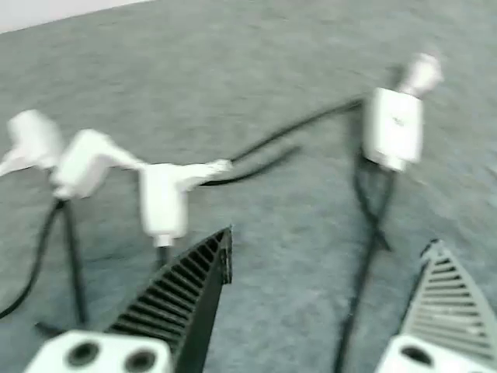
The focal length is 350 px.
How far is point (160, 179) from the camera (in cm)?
23.3
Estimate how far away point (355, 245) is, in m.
0.222
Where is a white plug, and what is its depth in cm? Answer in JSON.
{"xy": [92, 153], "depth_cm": 26.4}
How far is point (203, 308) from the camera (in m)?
0.099
